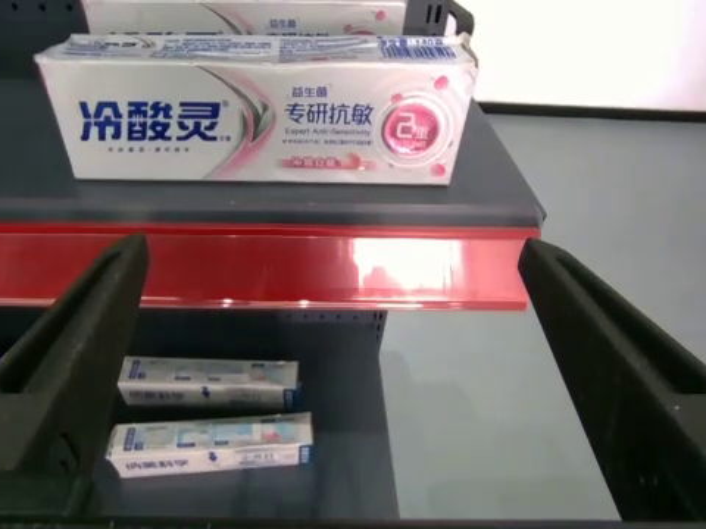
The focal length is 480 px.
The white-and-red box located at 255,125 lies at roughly 23 cm from the camera.
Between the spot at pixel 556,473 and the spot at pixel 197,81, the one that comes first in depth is the spot at pixel 197,81.
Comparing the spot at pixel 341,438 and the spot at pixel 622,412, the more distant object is the spot at pixel 341,438.
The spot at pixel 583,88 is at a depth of 366 cm.
